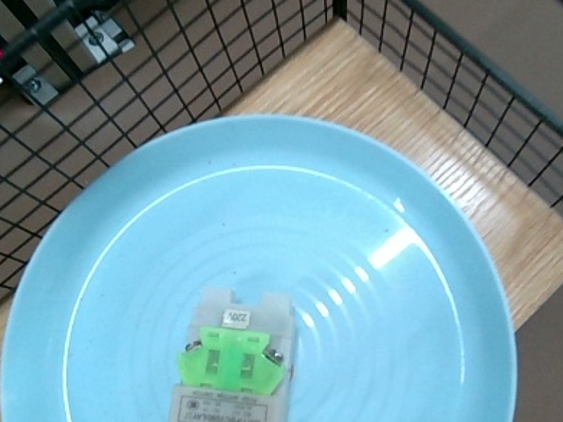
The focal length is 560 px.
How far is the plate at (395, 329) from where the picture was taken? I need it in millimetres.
213 millimetres.
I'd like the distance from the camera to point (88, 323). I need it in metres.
0.223 metres.
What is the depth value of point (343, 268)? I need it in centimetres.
22.3 centimetres.
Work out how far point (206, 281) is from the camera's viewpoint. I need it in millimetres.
228 millimetres.
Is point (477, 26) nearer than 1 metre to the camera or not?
Yes.
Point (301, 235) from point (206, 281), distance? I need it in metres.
0.043 metres.
